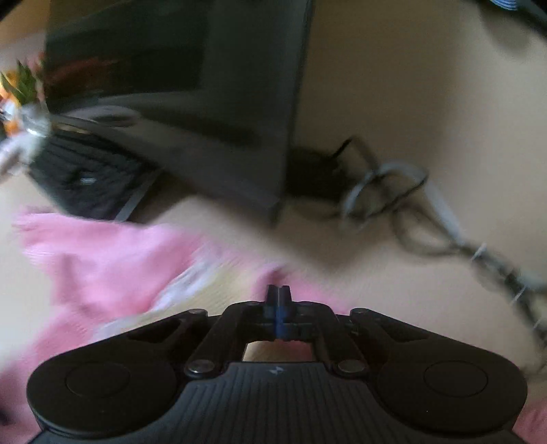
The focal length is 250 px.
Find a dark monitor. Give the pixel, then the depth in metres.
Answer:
[191, 102], 0.139 metres

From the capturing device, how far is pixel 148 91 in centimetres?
15.8

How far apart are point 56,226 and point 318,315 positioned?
274mm

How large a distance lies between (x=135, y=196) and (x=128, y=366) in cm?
24.3

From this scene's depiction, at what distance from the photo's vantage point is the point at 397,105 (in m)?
0.238

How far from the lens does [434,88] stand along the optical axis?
0.663 feet

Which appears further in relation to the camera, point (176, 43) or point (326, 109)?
point (326, 109)

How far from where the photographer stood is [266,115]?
0.383 feet

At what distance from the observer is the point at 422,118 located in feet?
0.750

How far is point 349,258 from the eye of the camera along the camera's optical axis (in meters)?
0.243

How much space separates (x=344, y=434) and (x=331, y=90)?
0.322 metres

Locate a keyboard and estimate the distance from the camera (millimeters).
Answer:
(85,178), 263 millimeters

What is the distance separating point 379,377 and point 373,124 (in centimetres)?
28.5

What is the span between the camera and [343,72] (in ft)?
0.819

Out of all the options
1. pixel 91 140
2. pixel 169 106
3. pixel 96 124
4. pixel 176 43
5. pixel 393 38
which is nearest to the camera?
pixel 176 43

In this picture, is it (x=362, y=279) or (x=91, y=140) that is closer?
(x=362, y=279)

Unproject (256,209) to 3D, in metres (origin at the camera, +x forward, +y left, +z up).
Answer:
(0.142, 0.011, 0.014)

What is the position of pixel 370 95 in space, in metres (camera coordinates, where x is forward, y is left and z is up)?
(0.249, -0.108, 0.159)

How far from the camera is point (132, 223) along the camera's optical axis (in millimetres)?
257
